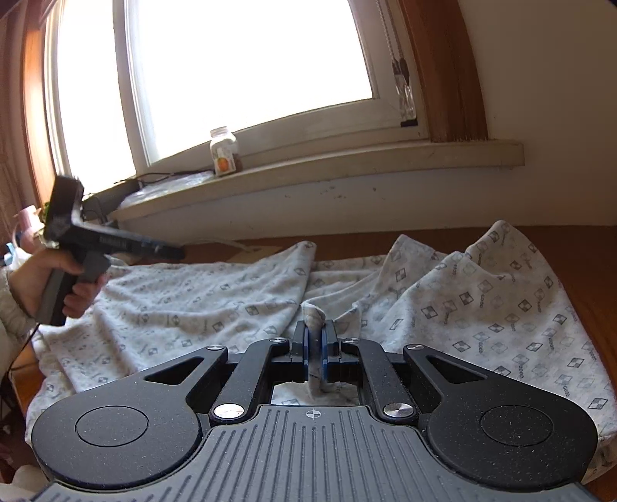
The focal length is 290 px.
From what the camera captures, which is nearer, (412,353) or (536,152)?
(412,353)

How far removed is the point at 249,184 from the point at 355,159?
149mm

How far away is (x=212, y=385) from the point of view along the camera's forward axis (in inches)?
2.85

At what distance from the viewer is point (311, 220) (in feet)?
1.367

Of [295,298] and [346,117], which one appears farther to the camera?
[346,117]

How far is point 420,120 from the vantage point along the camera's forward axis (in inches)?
15.43

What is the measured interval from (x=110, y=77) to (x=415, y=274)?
1.066 metres

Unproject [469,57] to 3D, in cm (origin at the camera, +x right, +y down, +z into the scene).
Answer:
(18.9, -24.9, 24.7)

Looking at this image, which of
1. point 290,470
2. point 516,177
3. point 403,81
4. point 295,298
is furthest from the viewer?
point 403,81

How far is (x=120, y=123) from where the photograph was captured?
2.245 ft

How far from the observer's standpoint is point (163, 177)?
0.576 metres

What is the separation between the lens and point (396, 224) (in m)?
0.378

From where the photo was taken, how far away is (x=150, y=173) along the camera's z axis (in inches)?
23.44

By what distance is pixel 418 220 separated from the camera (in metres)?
0.366

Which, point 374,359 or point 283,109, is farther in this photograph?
point 283,109

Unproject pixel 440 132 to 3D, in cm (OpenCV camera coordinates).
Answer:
(15.9, -16.3, 31.2)

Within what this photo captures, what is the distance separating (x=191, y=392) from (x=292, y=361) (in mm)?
37

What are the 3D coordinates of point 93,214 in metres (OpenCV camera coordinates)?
(-0.505, -0.111, 0.518)

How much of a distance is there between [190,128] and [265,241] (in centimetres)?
38.1

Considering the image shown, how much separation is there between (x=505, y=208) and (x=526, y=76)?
18.6 centimetres

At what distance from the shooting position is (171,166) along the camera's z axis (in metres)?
0.571

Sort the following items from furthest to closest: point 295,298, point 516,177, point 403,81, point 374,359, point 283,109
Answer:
point 283,109 → point 403,81 → point 516,177 → point 295,298 → point 374,359

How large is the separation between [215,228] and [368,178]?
0.884 feet
